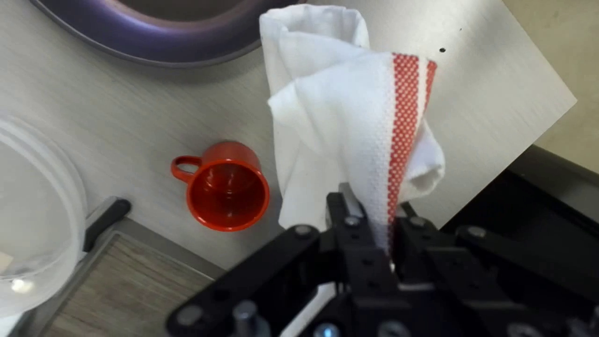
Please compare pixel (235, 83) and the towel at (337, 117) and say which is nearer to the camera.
towel at (337, 117)

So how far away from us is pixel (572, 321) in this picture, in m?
0.096

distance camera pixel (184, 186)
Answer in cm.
45.3

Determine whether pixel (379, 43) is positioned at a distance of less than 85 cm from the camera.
Yes.

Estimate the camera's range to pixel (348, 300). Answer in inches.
3.5

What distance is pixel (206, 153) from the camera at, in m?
0.417

